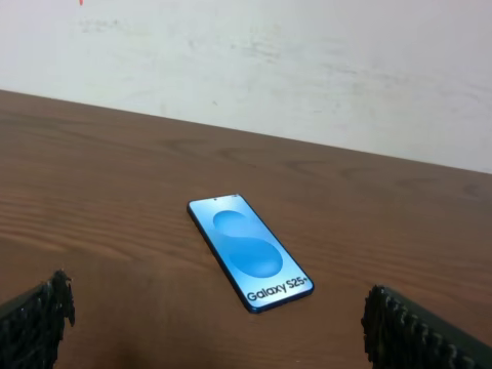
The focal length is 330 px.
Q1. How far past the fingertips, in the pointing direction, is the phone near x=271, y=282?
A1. 17.0 centimeters

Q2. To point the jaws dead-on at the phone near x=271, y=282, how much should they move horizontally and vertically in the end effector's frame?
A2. right 5.1 centimeters, then down 14.8 centimeters

